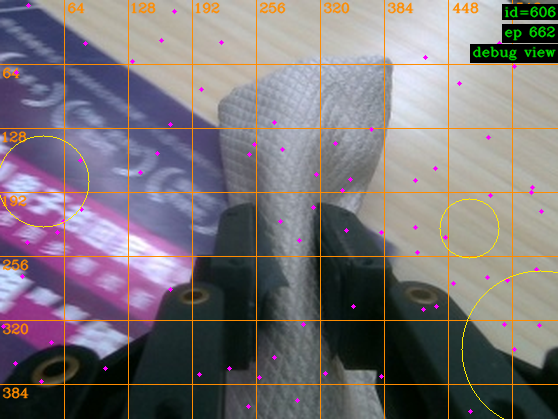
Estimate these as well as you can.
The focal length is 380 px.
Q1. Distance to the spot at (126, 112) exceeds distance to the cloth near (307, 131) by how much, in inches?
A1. About 1.3 inches

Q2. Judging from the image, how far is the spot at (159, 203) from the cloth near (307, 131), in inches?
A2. About 2.1 inches

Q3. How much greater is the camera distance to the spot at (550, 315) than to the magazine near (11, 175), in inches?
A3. About 0.9 inches

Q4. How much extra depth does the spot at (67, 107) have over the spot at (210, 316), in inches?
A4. About 2.6 inches

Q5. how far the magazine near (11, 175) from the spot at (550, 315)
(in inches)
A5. About 7.2 inches

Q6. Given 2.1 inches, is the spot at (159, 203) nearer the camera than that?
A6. No

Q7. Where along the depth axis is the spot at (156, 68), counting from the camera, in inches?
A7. About 6.1 inches

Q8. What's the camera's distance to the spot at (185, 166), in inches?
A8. About 4.9 inches

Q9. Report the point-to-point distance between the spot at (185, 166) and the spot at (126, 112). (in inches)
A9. About 1.2 inches

